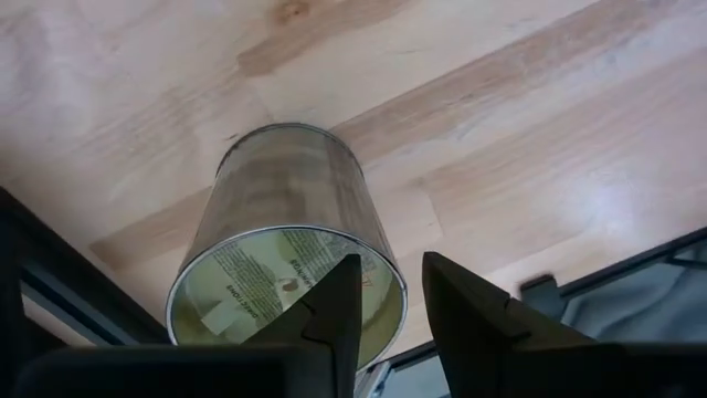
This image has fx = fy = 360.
From the camera's point of view, which is nearer: pixel <672, 118> or pixel <673, 19>?
A. pixel <673, 19>
B. pixel <672, 118>
A

From the camera's point of view, which is nearer: pixel <218, 279> or pixel <83, 342>?
A. pixel <218, 279>
B. pixel <83, 342>
A

From the camera's point of view, which is nearer: pixel <658, 285> or pixel <252, 140>?
A. pixel <658, 285>
B. pixel <252, 140>
B

how far pixel <673, 19> from pixel <225, 330>
A. 0.133 metres
B. 0.250 metres
C. 0.469 metres
B

Estimate, in the real 3D scene, the distance from pixel <252, 140> to pixel <672, 118>.
A. 0.119 metres
B. 0.476 metres
C. 0.059 metres
D. 0.238 metres
D

